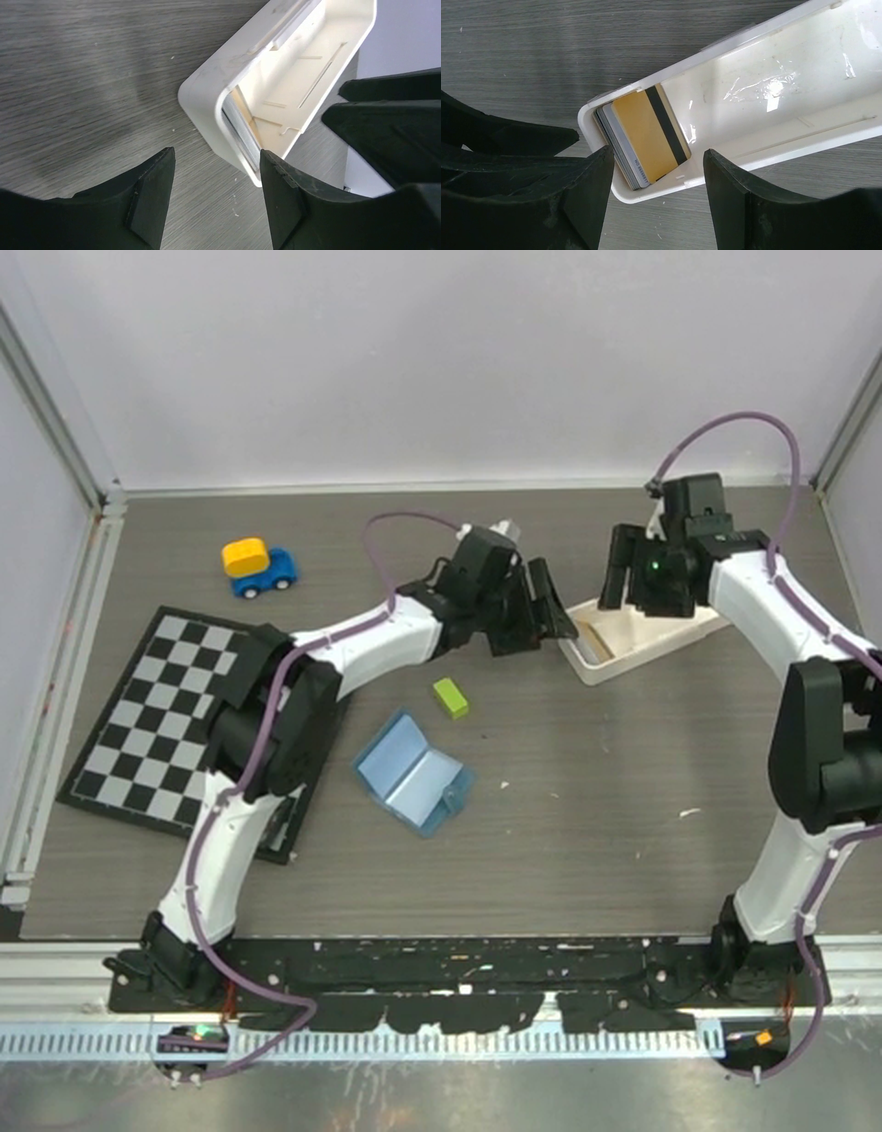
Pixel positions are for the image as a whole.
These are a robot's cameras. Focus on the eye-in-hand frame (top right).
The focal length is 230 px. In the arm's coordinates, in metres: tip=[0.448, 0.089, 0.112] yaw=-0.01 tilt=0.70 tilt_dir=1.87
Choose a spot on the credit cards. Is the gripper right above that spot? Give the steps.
Credit cards: at (647, 138)
Going straight down, the gripper lands at: (682, 122)
Gap right in the picture ≈ -0.029 m
Gap up in the picture ≈ -0.011 m
Picture right, in the arm's axes = (cos(yaw), sin(yaw)) = (cos(-0.01), sin(-0.01)) = (1.000, -0.010)
Picture up, in the arm's axes = (-sin(yaw), cos(yaw)) = (0.010, 1.000)
Move = gap right · picture right + gap up · picture up = -0.029 · (1.000, -0.010) + (-0.011) · (0.010, 1.000) = (-0.029, -0.011) m
Goal = tip + move = (0.448, 0.089) + (-0.029, -0.011) = (0.419, 0.078) m
Length of the move = √((-0.029)² + (-0.011)²) = 0.031 m
Lined up (within 0.02 m)? 0.031 ≥ 0.02, so no
